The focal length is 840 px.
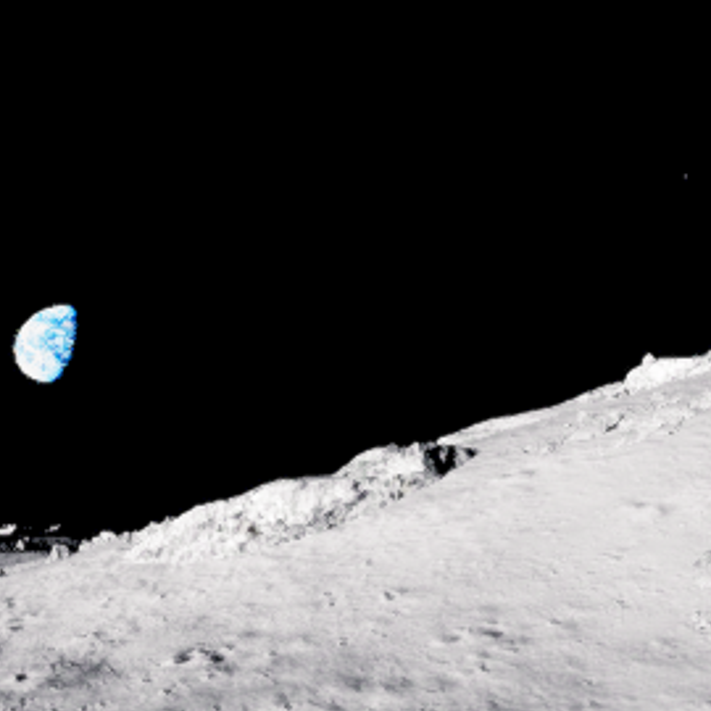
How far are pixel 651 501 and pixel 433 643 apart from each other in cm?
999

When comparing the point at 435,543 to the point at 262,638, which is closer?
the point at 262,638

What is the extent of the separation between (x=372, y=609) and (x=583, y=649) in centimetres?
778

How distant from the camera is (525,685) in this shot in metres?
17.8

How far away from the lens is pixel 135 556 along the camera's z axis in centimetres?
4177

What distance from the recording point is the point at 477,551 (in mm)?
27701

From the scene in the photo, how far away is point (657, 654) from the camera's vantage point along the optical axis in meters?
17.6

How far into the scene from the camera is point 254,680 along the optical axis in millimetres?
21649

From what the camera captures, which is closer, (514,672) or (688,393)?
(514,672)

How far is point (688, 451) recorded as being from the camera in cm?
3049

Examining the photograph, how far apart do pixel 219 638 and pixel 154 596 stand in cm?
852

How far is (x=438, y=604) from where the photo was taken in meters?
24.2

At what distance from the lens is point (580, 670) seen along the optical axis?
17.9m

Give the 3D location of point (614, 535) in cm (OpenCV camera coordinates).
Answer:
(821, 574, 2534)

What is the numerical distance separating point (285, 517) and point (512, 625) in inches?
640

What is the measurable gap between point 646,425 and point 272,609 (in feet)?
56.2

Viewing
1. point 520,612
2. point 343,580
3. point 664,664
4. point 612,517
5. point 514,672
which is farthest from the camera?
point 343,580

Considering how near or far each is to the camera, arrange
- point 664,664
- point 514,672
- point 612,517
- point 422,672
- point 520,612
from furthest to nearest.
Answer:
point 612,517 → point 520,612 → point 422,672 → point 514,672 → point 664,664

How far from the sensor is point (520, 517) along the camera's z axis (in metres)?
29.7

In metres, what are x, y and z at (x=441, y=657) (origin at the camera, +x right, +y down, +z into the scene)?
(2.23, 7.34, 20.47)

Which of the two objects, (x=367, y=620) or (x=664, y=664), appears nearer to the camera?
(x=664, y=664)

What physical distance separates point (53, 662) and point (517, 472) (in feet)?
58.7

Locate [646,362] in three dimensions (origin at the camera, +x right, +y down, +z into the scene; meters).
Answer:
(19.22, 0.62, 52.49)
